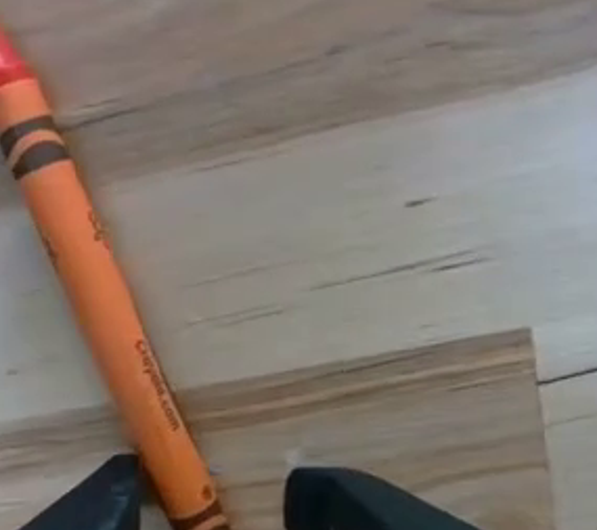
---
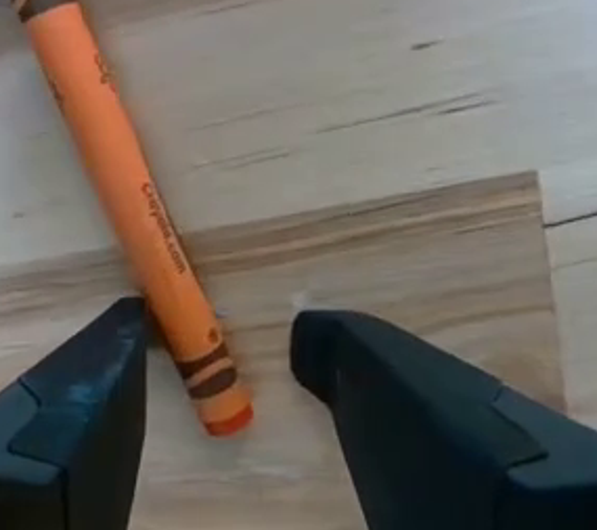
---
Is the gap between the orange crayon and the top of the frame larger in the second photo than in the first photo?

no

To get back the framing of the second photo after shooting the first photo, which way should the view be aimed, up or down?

down

